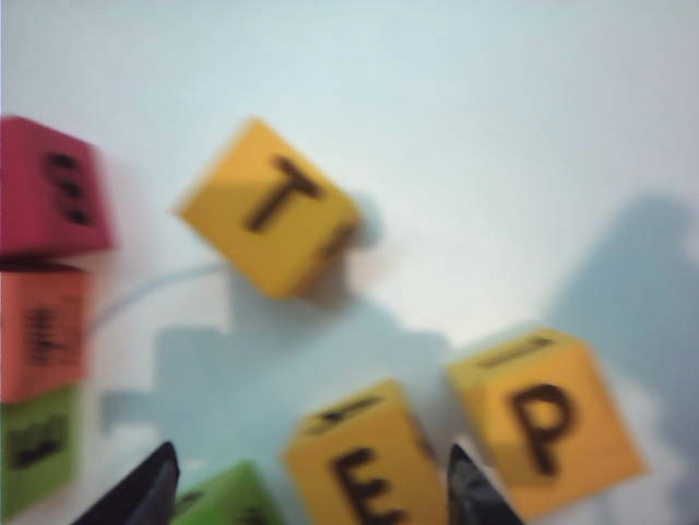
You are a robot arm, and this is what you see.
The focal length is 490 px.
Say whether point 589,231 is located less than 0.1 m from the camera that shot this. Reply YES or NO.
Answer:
NO
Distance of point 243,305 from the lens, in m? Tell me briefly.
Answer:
The depth at point 243,305 is 0.238 m.
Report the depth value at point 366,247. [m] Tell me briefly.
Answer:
Point 366,247 has a depth from the camera of 0.234 m.
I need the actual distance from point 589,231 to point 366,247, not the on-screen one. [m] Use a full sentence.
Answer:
Point 366,247 lies at a distance from point 589,231 of about 0.102 m.
